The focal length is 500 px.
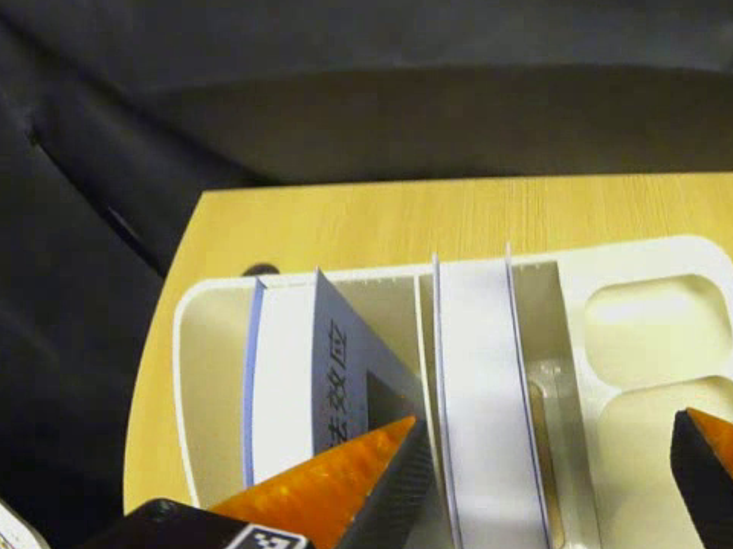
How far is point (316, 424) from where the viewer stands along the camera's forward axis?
0.503 feet

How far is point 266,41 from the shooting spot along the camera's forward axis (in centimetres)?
37.5

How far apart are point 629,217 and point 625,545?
359mm

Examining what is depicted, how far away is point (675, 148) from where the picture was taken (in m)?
0.391

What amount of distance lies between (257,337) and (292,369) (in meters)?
0.021

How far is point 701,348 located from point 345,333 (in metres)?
0.162

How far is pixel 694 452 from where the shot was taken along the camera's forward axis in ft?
0.346

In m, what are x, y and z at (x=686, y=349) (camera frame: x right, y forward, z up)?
(0.144, 0.187, -0.045)

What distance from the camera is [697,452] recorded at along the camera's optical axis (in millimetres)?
103

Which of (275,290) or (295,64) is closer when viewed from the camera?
(275,290)

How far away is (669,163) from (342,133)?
13.47 inches

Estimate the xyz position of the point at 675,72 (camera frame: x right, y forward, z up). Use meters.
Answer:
(0.241, 0.302, 0.189)

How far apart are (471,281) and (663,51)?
0.985 ft

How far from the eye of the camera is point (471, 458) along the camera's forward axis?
135 mm

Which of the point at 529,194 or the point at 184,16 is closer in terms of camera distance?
the point at 184,16

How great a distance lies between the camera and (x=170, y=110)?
1.534 feet

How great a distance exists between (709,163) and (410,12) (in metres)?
0.354

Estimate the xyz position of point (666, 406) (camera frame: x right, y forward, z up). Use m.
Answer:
(0.131, 0.185, -0.075)

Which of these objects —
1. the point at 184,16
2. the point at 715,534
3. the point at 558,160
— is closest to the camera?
the point at 715,534

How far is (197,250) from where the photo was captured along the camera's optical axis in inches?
21.94

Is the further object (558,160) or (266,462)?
(558,160)

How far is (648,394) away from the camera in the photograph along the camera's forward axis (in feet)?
0.620

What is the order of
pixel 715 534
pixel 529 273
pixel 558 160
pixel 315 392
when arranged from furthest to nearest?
pixel 558 160 → pixel 529 273 → pixel 315 392 → pixel 715 534
